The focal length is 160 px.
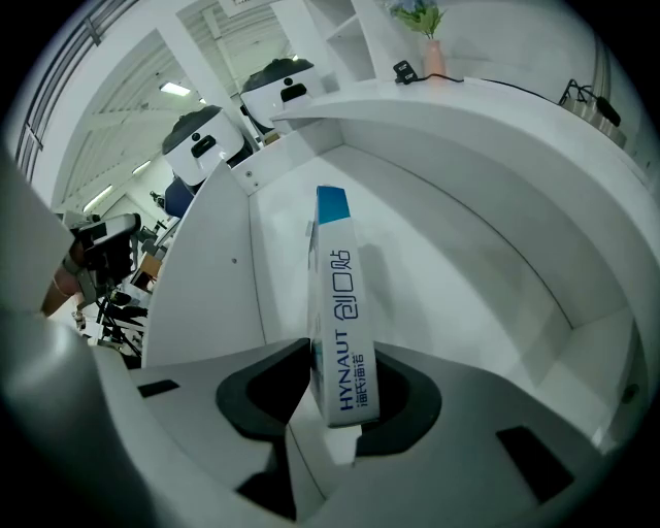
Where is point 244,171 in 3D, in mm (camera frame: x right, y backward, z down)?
(-199, -314, -216)

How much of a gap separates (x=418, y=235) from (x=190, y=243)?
9.06 inches

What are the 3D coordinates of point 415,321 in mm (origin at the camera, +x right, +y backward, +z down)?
(73, -117, 50)

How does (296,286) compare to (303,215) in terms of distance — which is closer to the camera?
(296,286)

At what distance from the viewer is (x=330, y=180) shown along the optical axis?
26.4 cm

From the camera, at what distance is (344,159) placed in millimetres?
295

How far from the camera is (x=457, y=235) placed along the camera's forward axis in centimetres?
13.9

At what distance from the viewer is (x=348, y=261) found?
0.093m

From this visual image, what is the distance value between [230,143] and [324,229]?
1.189 meters

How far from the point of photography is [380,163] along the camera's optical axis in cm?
24.9

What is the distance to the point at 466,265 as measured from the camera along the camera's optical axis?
0.121 meters

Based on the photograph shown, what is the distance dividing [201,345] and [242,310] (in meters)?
0.064

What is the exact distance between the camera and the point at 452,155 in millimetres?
127

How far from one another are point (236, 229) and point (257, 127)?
1.128 meters

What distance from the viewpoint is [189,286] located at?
9.7 centimetres

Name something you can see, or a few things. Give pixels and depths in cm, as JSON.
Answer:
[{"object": "open drawer", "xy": [205, 268], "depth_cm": 12.4}, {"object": "small box", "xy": [335, 298], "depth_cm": 8.1}]

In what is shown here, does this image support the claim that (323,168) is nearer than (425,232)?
No
